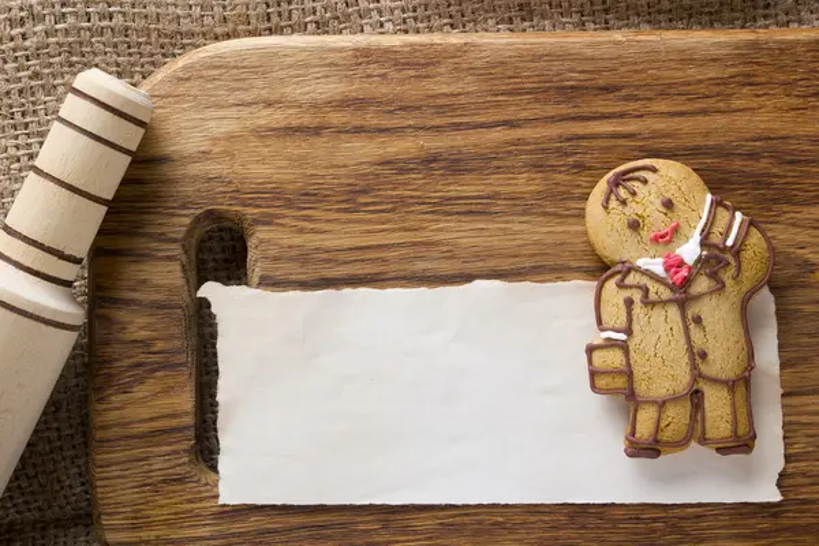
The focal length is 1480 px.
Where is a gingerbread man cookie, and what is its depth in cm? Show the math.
Position in the image: (676, 307)
Edges: (657, 160), (690, 441)
Span in pixels = √((690 - 657)² + (441 - 160)²) = 283 px
True span ≈ 9.1 cm
Distance = focal length · true span / span in pixels = 1480 · 9.1 / 283 = 47.6 cm
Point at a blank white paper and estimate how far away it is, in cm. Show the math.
Position in the image: (449, 400)
Edges: (220, 384), (781, 429)
Span in pixels = √((781 - 220)² + (429 - 384)²) = 563 px
True span ≈ 18.7 cm
Distance = focal length · true span / span in pixels = 1480 · 18.7 / 563 = 49.2 cm
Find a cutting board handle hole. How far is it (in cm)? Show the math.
Position in the image: (224, 268)
Edges: (202, 464), (219, 210)
Span in pixels = √((219 - 202)² + (464 - 210)²) = 255 px
True span ≈ 9.1 cm
Distance = focal length · true span / span in pixels = 1480 · 9.1 / 255 = 52.8 cm
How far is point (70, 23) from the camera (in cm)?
52.0
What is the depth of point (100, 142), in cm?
47.2
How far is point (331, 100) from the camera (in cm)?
49.8
